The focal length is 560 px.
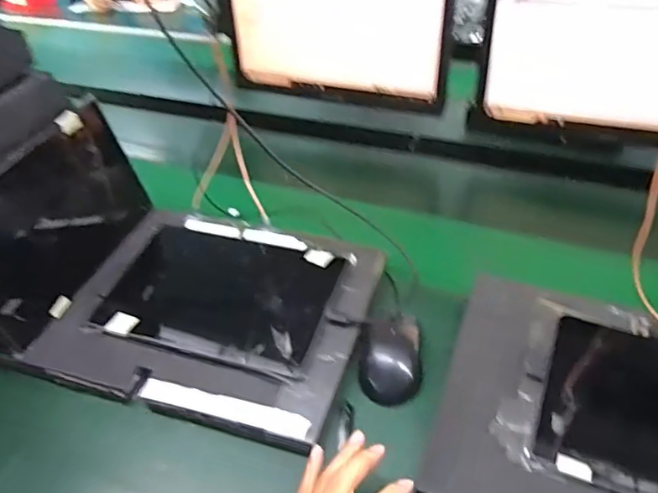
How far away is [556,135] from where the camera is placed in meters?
0.82

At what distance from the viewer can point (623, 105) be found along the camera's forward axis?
29.25 inches

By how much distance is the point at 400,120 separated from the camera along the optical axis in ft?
3.00

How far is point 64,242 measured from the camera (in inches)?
33.21

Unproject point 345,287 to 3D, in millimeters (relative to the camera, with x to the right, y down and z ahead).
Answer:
(18, 45, 615)

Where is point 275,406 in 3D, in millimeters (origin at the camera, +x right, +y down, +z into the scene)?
(-50, 151, 526)

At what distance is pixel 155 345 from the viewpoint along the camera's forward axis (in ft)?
1.92

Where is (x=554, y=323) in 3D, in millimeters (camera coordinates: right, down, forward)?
(226, 77, 560)

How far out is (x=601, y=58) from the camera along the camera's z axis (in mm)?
723

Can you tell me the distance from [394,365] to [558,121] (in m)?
0.46

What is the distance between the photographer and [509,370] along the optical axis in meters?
0.54

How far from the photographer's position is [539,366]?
52.9 centimetres

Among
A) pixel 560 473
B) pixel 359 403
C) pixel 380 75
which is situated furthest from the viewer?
pixel 380 75

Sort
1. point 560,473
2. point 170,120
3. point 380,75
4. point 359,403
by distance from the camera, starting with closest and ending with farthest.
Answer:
point 560,473 → point 359,403 → point 380,75 → point 170,120

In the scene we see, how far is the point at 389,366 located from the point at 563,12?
0.50m

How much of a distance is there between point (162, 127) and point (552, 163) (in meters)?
0.93

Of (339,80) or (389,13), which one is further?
(339,80)

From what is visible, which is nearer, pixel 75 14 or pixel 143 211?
pixel 143 211

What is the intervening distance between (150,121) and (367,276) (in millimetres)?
923

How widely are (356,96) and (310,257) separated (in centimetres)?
37.1

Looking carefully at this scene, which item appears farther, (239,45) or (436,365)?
(239,45)

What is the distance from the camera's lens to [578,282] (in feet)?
2.36

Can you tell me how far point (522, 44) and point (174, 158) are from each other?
3.053 ft
